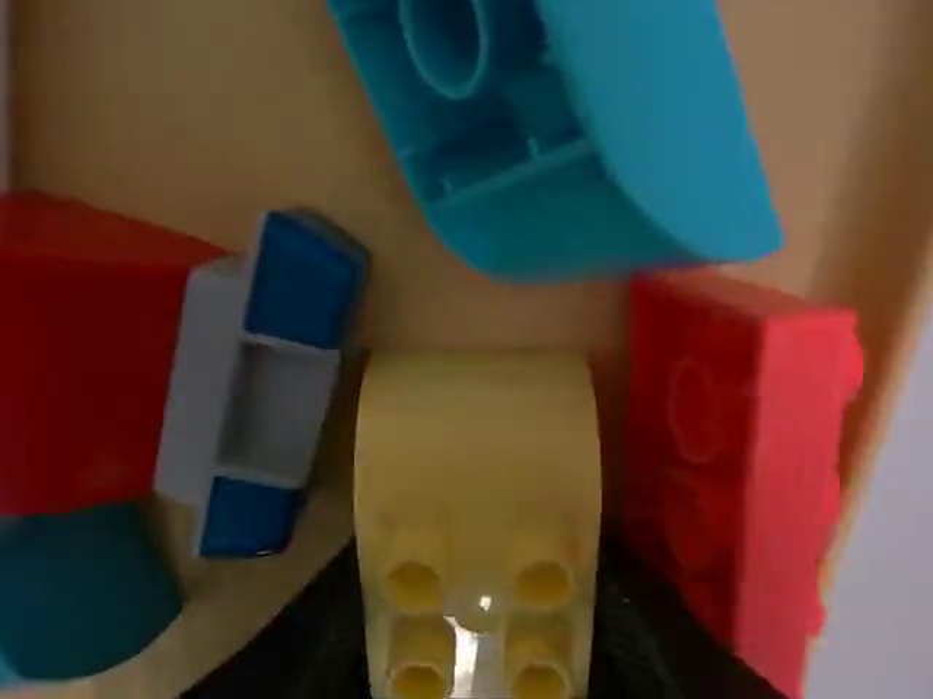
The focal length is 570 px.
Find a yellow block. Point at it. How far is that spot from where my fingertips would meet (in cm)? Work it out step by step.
Where the fingertips would meet: at (481, 561), depth ~ 9.5 cm
Yellow block: at (480, 443), depth ~ 7.5 cm
Forward = object depth - fingertip depth = 7.5 - 9.5 = -2.0 cm
Right of the fingertips ~ 0.0 cm
Down from the fingertips ~ -2.3 cm
Total distance = sqrt(forward**2 + right**2 + down**2) = sqrt((-2.0)**2 + 0.0**2 + (-2.3)**2) = 3.0 cm
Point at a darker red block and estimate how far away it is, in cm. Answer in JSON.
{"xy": [88, 358], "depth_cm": 6.7}
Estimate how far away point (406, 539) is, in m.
0.07
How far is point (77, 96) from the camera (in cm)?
7.8
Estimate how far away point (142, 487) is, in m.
0.08
